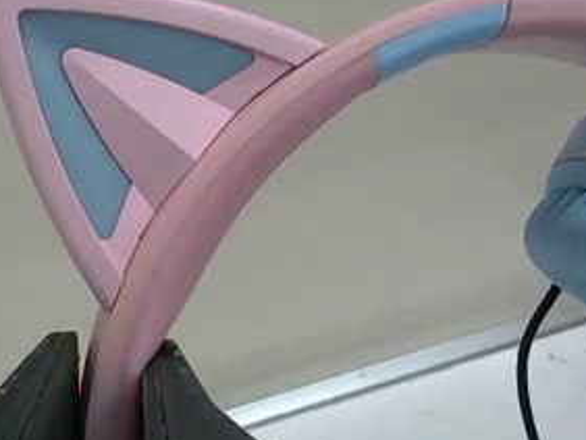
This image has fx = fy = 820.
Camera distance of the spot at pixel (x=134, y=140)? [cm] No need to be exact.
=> The spot at pixel (x=134, y=140) sits about 13 cm away.
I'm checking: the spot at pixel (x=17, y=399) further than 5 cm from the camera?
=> yes
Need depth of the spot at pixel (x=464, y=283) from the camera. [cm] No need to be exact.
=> Estimated at 74 cm.
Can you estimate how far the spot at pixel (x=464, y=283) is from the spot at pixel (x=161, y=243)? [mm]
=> Close to 644 mm.
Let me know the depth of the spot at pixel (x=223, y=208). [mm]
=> Approximately 129 mm.
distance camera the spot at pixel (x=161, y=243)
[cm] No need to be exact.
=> Its depth is about 13 cm.
